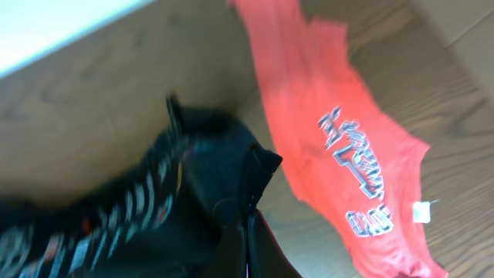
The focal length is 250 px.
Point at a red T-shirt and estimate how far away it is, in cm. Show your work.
Pixel: (352, 155)
Endpoints: (285, 175), (379, 110)
Apparent size = sqrt((379 - 285)**2 + (175 - 110)**2) = 114 px
Actual size ~ 21.3 cm
Distance = focal length * actual size / apparent size = 250 * 21.3 / 114 = 46.7 cm
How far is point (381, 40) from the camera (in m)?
0.493
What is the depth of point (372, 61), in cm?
48.8
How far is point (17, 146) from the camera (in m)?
0.535
